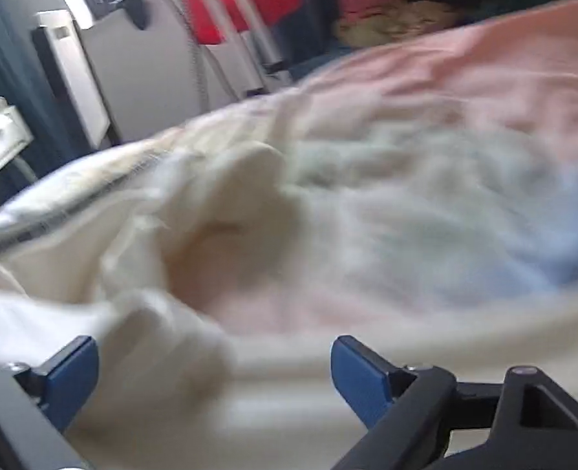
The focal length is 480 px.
Which is farther from the spot the photo was taken from, the pastel bed cover at (x=497, y=139) or the garment at (x=141, y=308)? Use a full sentence.
Of the pastel bed cover at (x=497, y=139) and the garment at (x=141, y=308), the one farther from the camera is the pastel bed cover.
How far into the scene is pixel (x=17, y=152), counting from the camera? (in centimetres) Use a full sentence.
In camera coordinates, pixel (x=17, y=152) has a depth of 157.2 centimeters.
What depth would a depth sensor at the camera report for pixel (x=494, y=293)? (in centimetres) Use a full sentence.
The depth of pixel (x=494, y=293) is 24.2 centimeters.
Say the depth of pixel (x=280, y=425). (in centimetres) Use a full sentence.
In camera coordinates, pixel (x=280, y=425) has a depth of 21.7 centimeters.
For my depth test, please say which of pixel (x=346, y=262) and pixel (x=184, y=360) is the farther object. Use a full sentence.
Between pixel (x=346, y=262) and pixel (x=184, y=360), the one lying at greater depth is pixel (x=346, y=262).
Work out whether pixel (x=130, y=360) or pixel (x=283, y=55) is the more distant one. Use a full sentence.
Between pixel (x=130, y=360) and pixel (x=283, y=55), the one lying at greater depth is pixel (x=283, y=55).
